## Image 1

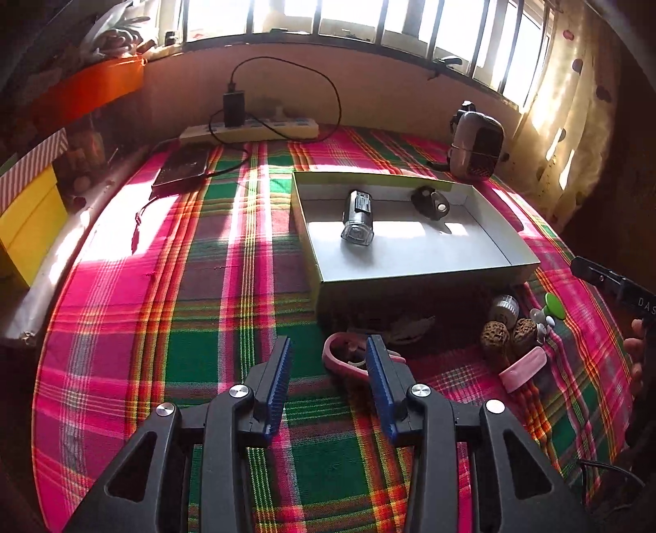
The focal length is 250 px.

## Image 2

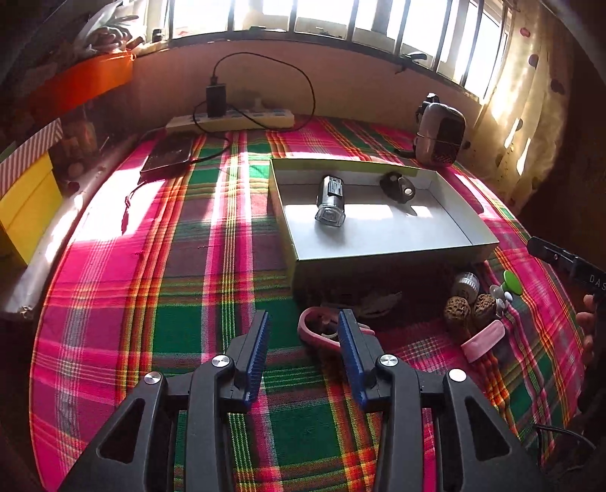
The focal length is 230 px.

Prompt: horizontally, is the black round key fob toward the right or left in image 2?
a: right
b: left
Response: a

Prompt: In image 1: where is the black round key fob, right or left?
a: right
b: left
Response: a

